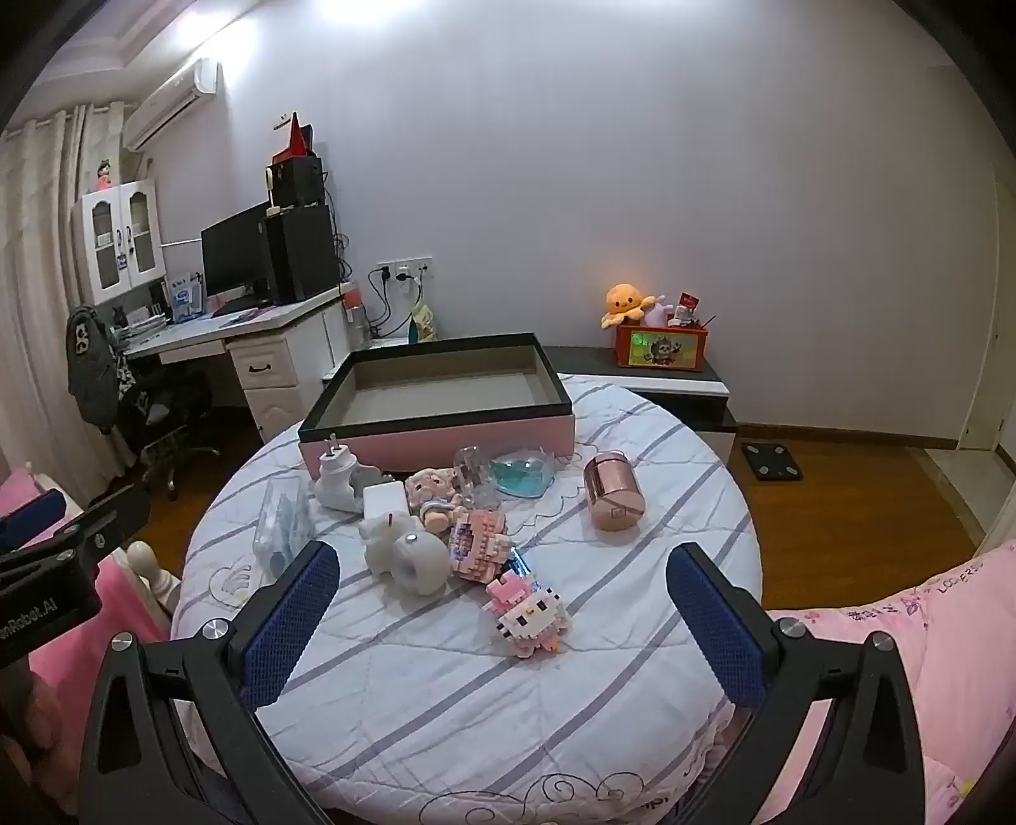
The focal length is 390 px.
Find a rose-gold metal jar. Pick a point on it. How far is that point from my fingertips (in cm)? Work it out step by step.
Where the fingertips would meet: at (503, 543), depth ~ 12.9 cm
Rose-gold metal jar: at (611, 491), depth ~ 29.1 cm
Ahead = object depth - fingertip depth = 29.1 - 12.9 = 16.2 cm
Right of the fingertips ~ 8.5 cm
Down from the fingertips ~ 0.7 cm
Distance = sqrt(ahead**2 + right**2 + down**2) = sqrt(16.2**2 + 8.5**2 + 0.7**2) = 18.3 cm
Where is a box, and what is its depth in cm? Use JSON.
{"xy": [665, 348], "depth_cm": 128.1}
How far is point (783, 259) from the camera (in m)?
1.175
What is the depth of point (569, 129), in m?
1.099
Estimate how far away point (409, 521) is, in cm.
28.3
